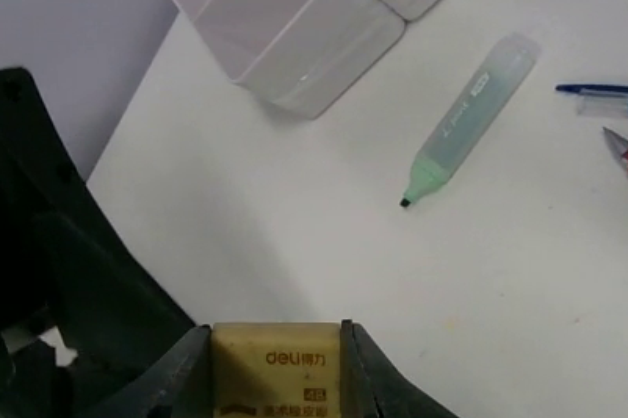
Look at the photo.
1. Width across the pale green marker, please. Use mm. A rough figure will do. Leave out the unit.
21
2. Quick question, how long is the pale green marker, in mm? A rough figure will do. Leave out the unit.
108
3. Could you estimate how far the pale green marker is from the camera, in mm? A rough figure will do. Leave out the unit.
311
